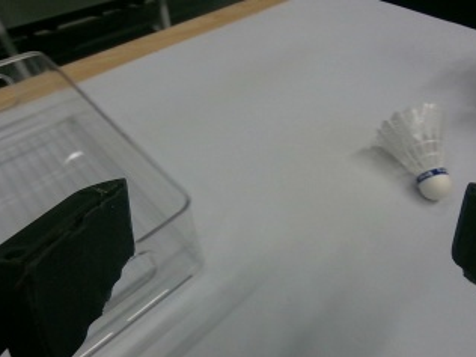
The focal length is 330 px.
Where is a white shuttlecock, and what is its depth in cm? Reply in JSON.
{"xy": [419, 148], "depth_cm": 28.5}
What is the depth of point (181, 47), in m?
0.474
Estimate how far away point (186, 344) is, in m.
0.211
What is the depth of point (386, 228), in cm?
27.1
